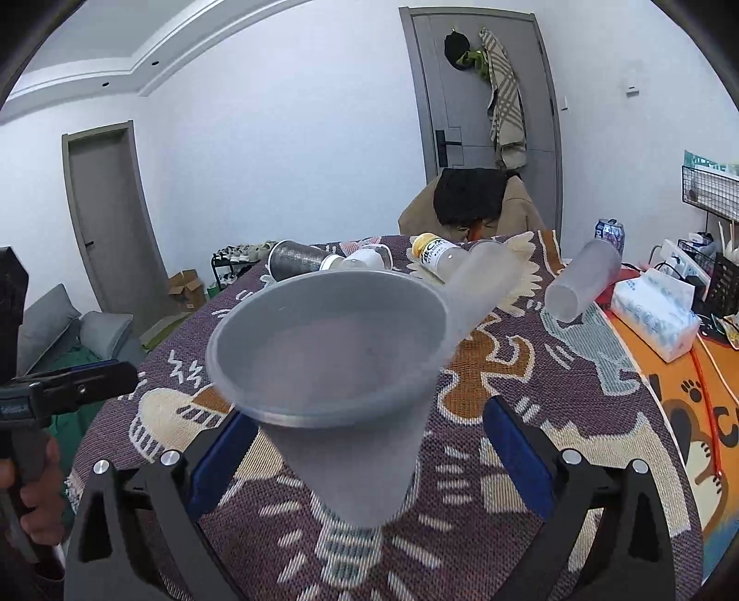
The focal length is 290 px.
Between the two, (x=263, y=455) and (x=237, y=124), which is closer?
(x=263, y=455)

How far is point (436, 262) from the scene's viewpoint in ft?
1.427

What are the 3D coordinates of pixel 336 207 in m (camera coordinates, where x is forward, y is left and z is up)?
(1.793, 0.216, 0.730)

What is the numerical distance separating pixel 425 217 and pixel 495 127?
2.840 ft

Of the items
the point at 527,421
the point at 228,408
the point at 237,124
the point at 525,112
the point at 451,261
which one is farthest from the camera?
the point at 237,124

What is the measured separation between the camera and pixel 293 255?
48.3 centimetres

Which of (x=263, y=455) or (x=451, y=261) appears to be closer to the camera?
(x=263, y=455)

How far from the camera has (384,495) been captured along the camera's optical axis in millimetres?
117

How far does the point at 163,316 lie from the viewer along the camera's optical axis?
2.339 m

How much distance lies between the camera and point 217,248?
2145mm

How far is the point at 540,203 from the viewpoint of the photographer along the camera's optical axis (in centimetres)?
145.9

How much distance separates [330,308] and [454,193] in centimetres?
98.9

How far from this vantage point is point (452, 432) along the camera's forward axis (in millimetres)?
212

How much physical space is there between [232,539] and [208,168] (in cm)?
241.7

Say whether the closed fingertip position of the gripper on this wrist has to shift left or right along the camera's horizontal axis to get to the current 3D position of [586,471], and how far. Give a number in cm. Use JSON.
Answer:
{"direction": "right", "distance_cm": 6.0}

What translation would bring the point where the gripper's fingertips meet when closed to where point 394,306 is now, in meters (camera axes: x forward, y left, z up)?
(-0.005, -0.010, 0.041)

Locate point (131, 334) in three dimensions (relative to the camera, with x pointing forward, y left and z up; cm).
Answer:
(116.2, 131.8, -9.5)

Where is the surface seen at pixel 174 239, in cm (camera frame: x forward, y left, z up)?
(217.7, 185.8, 74.0)

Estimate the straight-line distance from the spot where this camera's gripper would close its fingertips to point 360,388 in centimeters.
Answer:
1.3

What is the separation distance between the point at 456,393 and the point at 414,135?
1683mm

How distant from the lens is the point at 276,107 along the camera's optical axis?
146.5 cm

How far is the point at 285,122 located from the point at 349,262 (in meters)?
1.724

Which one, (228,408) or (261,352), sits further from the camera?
(228,408)

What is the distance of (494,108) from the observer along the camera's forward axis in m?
1.177

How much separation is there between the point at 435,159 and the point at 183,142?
2.029m

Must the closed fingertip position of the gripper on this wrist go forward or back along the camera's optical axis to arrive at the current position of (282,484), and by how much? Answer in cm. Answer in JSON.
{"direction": "forward", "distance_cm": 5.9}

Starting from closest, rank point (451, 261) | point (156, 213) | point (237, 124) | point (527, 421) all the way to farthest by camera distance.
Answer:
point (527, 421)
point (451, 261)
point (237, 124)
point (156, 213)
